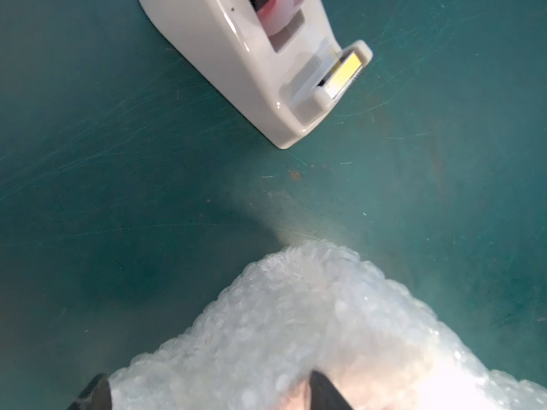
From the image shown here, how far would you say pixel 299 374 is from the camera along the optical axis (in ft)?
0.377

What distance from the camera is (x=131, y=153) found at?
146 mm

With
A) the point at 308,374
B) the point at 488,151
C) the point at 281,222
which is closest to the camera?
the point at 308,374

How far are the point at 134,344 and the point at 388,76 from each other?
204 millimetres

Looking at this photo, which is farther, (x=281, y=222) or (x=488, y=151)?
(x=488, y=151)

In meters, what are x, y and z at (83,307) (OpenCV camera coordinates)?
(-0.095, 0.048, 0.143)

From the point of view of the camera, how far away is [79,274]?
0.462 feet

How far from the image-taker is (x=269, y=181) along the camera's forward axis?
6.99 inches

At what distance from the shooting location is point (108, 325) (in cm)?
14.8

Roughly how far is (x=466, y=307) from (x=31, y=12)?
11.88 inches

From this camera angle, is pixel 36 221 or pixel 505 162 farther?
pixel 505 162

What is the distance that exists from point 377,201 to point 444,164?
2.13 inches

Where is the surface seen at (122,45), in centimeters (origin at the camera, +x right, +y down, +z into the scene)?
(-7.6, -7.5, 14.0)

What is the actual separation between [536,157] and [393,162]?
117 millimetres

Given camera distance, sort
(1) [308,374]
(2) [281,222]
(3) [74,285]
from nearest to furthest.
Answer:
1. (1) [308,374]
2. (3) [74,285]
3. (2) [281,222]

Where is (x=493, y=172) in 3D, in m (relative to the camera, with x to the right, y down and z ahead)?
(0.142, -0.022, 0.242)

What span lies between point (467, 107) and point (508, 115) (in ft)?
0.115

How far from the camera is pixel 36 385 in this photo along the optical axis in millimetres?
136

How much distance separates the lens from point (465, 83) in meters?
0.228

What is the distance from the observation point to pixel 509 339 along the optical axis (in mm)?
256

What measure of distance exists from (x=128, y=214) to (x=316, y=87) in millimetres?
106

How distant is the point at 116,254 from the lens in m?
0.147

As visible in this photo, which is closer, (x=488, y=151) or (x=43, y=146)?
(x=43, y=146)
